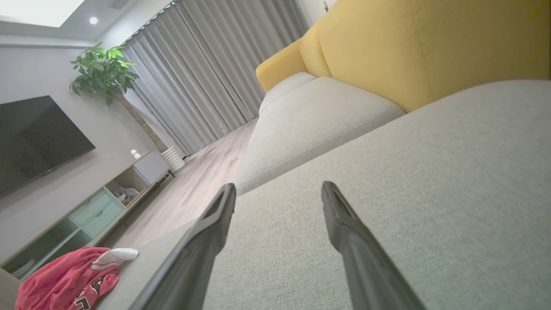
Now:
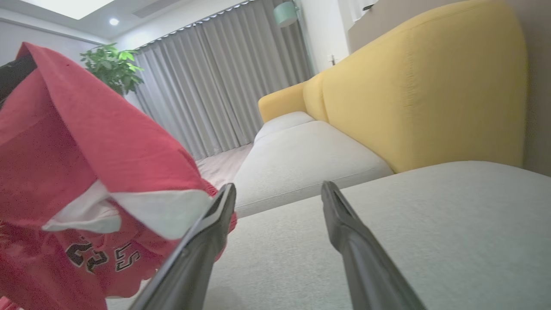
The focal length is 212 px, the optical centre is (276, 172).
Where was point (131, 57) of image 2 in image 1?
[120, 54]
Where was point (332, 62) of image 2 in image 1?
[325, 9]
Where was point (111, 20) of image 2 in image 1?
[91, 20]
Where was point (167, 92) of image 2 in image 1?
[163, 82]
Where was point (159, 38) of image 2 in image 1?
[142, 27]
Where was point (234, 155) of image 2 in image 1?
[243, 132]
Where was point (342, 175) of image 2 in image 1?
[351, 126]
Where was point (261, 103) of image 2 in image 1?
[259, 72]
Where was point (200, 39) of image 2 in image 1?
[183, 17]
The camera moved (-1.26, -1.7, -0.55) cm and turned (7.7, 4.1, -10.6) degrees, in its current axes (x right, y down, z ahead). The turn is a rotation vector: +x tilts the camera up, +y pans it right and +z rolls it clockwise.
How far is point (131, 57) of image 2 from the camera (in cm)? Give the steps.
Same point in image 1: (120, 54)
Lens distortion: small
With the camera's turn undone = (120, 54) rotated by (-7.7, -4.1, 10.6) degrees = (130, 57)
Parallax in x = 130 − 131 = -1 px, too small to triangulate
Depth by eye ≈ 290.2 cm
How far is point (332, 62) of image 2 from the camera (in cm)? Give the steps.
Same point in image 1: (325, 9)
Lens distortion: small
With the camera's turn undone = (325, 9) rotated by (-7.7, -4.1, 10.6) degrees = (330, 61)
Parallax in x = 330 − 332 = -2 px, too small to triangulate
Depth by eye ≈ 214.8 cm
